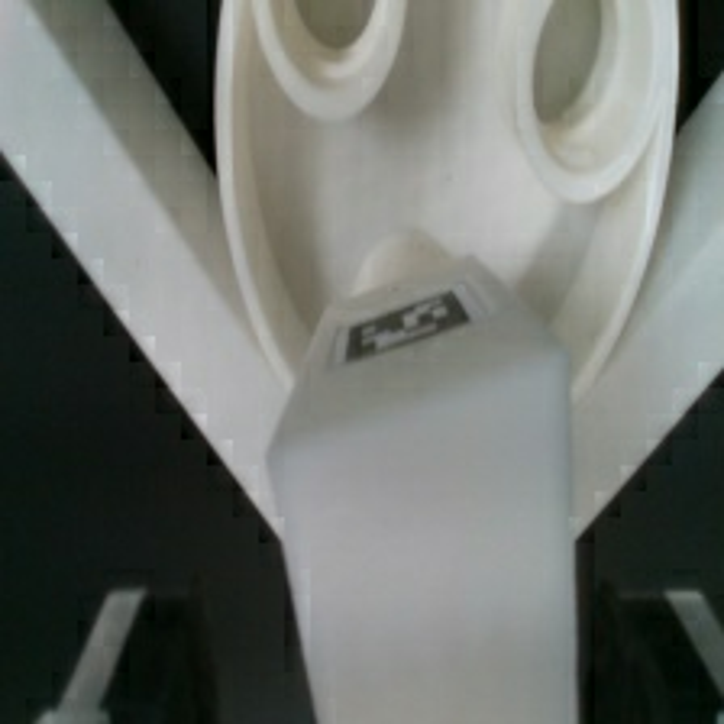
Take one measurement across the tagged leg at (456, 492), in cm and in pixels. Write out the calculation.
Physical size ≈ 3.6 cm
Endpoints: (277, 500), (568, 488)
Apparent size = √((568 - 277)² + (500 - 488)²) = 291 px
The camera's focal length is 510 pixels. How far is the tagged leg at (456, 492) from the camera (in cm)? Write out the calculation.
Distance from the camera = focal length · physical size / apparent size = 510 · 3.6 / 291 = 6.3 cm
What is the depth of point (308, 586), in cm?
6.6
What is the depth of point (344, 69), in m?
0.12
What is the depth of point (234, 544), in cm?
17.9
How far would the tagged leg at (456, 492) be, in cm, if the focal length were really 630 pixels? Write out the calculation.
Distance from the camera = focal length · physical size / apparent size = 630 · 3.6 / 291 = 7.8 cm
